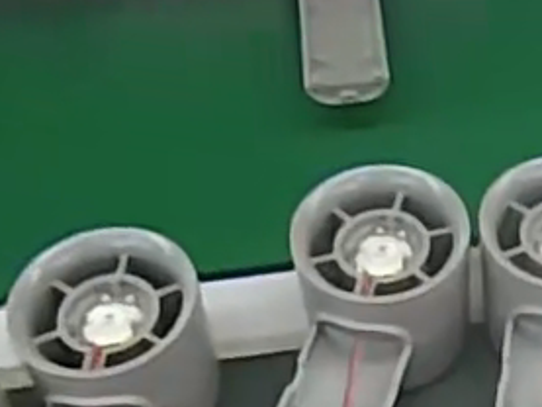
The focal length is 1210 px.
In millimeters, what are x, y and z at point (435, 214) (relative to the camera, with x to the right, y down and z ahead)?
(55, 4, 400)

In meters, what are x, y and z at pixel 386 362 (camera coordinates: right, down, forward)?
(0.037, 0.051, 0.382)

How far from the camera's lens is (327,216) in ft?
1.332

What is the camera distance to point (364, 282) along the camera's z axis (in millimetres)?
393

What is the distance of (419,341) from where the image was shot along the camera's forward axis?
39.6 cm

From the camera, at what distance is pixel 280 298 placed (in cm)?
43.7

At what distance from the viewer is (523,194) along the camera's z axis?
1.284ft

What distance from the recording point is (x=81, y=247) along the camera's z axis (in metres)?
0.397

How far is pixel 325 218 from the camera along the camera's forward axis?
405 millimetres

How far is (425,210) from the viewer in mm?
402

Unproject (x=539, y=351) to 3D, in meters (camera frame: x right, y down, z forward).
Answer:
(0.087, 0.048, 0.384)

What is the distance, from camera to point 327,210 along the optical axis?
0.401 metres

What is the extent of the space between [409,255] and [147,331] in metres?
0.086
